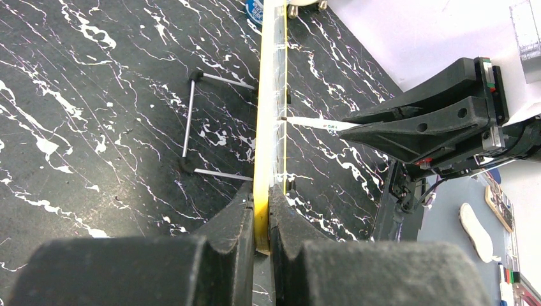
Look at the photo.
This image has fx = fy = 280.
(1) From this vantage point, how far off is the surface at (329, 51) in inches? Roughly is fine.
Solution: About 25 inches.
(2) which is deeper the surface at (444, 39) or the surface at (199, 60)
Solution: The surface at (444, 39).
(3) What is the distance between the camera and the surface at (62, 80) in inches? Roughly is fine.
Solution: About 12 inches.
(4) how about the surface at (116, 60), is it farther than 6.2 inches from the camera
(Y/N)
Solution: Y.
